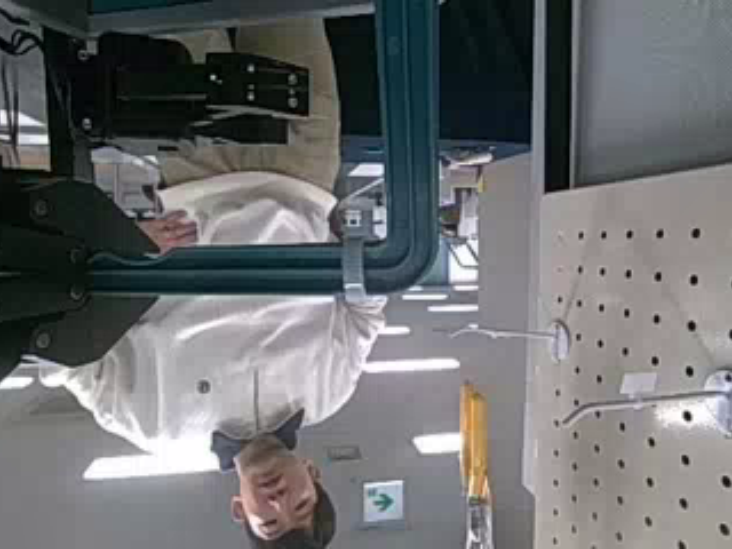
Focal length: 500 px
The point at (49, 438) vs the point at (557, 406), which is nearer the lens?
The point at (557, 406).

is the camera less than 0.1 meters away from the point at (705, 193)
(Y/N)
N.

Is the point at (637, 142) at a shallower depth than the point at (408, 515)? (Y/N)
Y.

Which is the more distant of the point at (8, 472) and the point at (586, 149)?
The point at (8, 472).

Estimate the real-world distance between the point at (8, 472) and the point at (637, 142). Use metres.
~3.652 meters.

Now find how far the point at (586, 149) is from the point at (408, 515). Use metres.
~3.099 meters.

